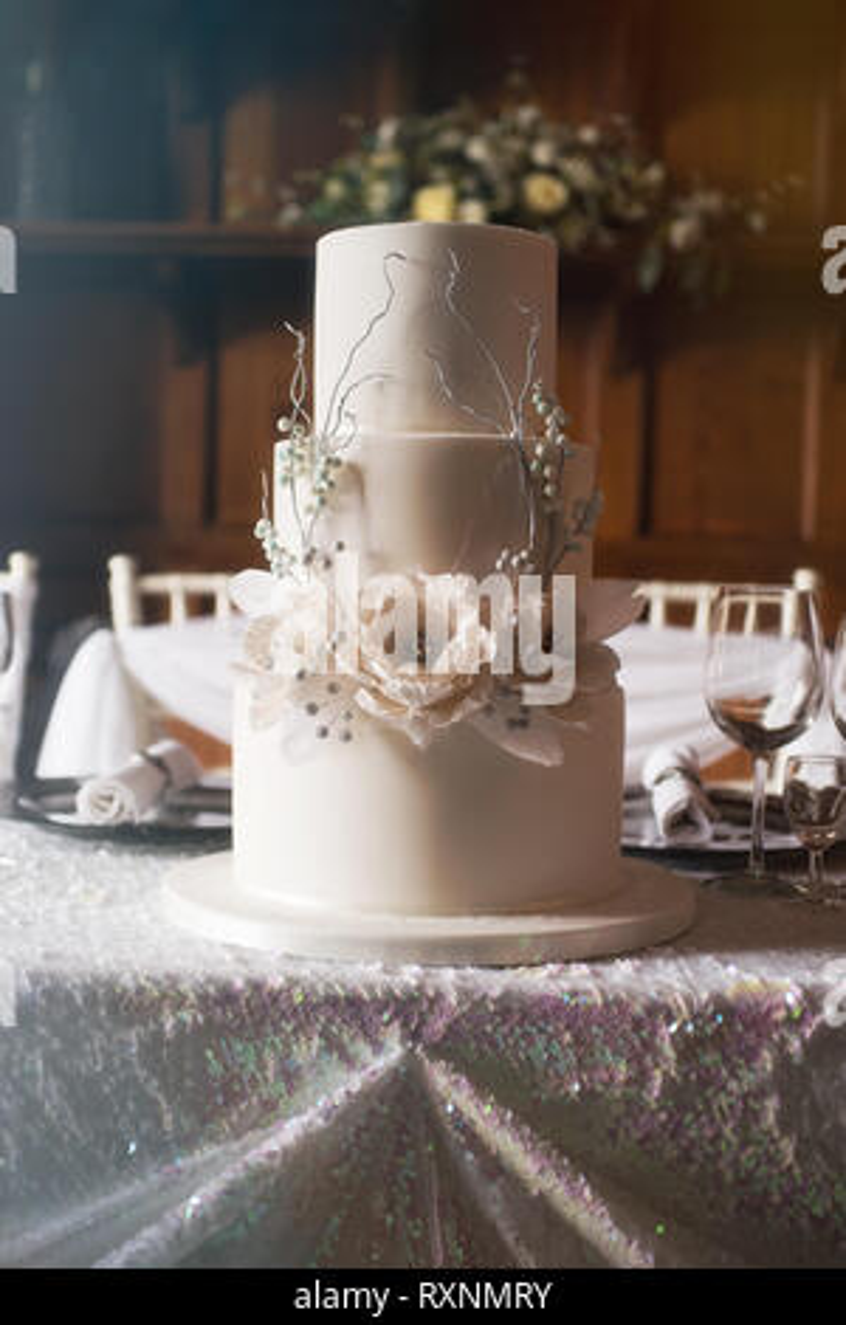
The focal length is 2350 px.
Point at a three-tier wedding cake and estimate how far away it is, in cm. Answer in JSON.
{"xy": [396, 725], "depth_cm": 143.6}
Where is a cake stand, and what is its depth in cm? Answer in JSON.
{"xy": [430, 937], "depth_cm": 140.4}
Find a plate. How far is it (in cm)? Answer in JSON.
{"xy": [159, 827], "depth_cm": 176.7}
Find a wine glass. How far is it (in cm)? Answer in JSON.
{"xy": [762, 692], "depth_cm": 165.7}
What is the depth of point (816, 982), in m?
1.385
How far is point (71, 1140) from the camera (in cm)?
136.3
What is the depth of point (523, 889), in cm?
146.2
